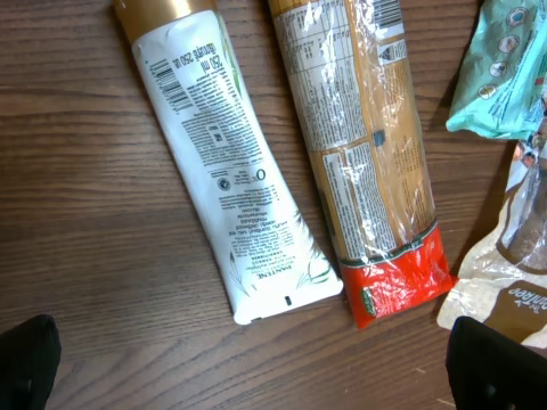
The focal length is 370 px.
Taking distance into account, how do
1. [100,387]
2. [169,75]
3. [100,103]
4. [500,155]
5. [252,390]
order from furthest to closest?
[500,155], [252,390], [100,387], [100,103], [169,75]

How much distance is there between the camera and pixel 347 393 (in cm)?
31.6

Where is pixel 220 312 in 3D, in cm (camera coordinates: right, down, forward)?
(-3.7, 7.5, 25.5)

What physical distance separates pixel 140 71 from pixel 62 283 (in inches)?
5.16

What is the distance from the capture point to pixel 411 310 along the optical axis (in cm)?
32.6

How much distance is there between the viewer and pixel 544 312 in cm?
35.8

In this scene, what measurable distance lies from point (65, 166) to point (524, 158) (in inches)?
13.70

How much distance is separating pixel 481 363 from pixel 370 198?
16.9cm

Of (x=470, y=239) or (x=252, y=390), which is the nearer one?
(x=252, y=390)

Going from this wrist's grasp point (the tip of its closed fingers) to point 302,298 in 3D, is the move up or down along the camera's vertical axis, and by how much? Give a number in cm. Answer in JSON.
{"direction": "down", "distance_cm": 2.7}

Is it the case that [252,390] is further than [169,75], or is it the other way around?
[252,390]

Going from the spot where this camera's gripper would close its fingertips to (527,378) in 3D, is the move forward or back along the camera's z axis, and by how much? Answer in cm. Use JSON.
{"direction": "back", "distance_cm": 2.7}

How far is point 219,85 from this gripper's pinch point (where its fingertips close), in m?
0.126

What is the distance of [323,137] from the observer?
0.745 feet

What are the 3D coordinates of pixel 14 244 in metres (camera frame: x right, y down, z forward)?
(-0.146, 0.022, 0.197)

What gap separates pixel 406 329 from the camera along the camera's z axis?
1.076ft

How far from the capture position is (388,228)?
9.85 inches

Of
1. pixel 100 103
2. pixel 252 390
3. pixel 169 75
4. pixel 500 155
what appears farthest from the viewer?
pixel 500 155

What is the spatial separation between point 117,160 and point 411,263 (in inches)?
8.14

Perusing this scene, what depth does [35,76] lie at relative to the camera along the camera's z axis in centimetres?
18.6

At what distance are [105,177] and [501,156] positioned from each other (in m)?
0.320

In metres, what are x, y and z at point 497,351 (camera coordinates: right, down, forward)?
(0.044, 0.029, 0.076)

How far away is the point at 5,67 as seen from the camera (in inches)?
7.08

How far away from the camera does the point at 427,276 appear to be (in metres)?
0.276

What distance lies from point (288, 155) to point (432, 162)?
126 mm

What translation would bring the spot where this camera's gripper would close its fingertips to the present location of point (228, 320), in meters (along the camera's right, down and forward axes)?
(-0.024, 0.047, 0.164)

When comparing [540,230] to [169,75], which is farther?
[540,230]
